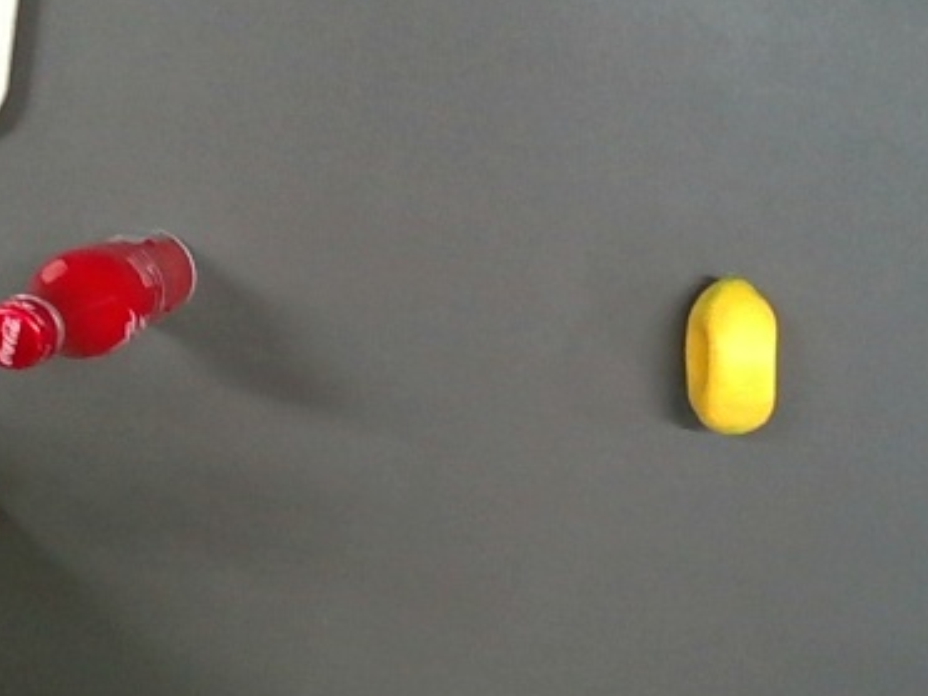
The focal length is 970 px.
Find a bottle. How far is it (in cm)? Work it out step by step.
Position in the image: (96, 298)
Edge pixels: (73, 250), (101, 353)
Span in pixels = sqrt((101 - 73)**2 + (353 - 250)**2) = 107 px
True span ~ 5.1 cm
Distance from the camera = focal length * true span / span in pixels = 970 * 5.1 / 107 = 46.2 cm
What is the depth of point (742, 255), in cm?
52.4
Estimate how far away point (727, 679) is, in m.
0.599
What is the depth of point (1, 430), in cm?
58.3
